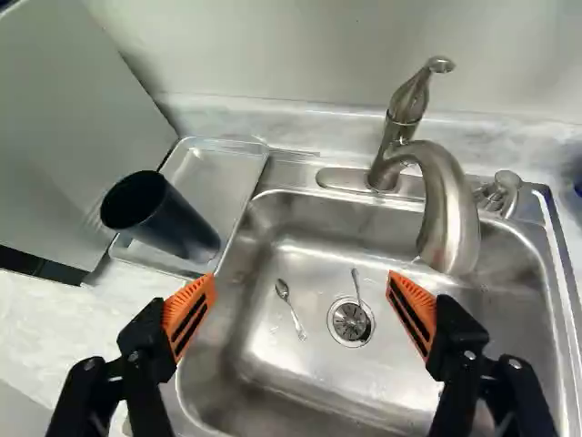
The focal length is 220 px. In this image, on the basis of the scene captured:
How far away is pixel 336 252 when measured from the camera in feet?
1.93

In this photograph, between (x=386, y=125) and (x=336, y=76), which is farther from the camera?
(x=336, y=76)

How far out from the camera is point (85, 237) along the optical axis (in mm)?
369

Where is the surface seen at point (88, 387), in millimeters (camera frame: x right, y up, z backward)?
(-90, -69, -90)

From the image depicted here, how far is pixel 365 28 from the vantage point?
31.3 centimetres

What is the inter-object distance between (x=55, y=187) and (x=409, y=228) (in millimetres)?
617

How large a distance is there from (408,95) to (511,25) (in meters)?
0.17

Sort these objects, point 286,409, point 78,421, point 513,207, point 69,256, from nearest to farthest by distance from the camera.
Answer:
point 78,421 → point 513,207 → point 69,256 → point 286,409

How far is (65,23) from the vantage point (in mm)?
282

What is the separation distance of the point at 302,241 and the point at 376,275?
211 millimetres

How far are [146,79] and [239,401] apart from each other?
2.252ft

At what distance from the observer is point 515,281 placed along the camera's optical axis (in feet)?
1.23

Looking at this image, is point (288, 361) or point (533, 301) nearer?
point (533, 301)

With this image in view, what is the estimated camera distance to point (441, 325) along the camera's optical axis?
0.369 feet

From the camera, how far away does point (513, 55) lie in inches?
11.61

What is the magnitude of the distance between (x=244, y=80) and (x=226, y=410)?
0.59 metres

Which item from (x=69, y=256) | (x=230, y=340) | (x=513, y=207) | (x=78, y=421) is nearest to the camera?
(x=78, y=421)

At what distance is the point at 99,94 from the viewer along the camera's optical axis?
345 mm

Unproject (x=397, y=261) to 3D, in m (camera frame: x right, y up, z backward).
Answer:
(0.254, -0.089, -0.559)

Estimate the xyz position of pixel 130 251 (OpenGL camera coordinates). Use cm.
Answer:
(-33.3, -4.9, -42.9)

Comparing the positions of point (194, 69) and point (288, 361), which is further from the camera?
point (288, 361)

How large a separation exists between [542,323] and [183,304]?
1.580 ft

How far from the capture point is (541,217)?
376mm
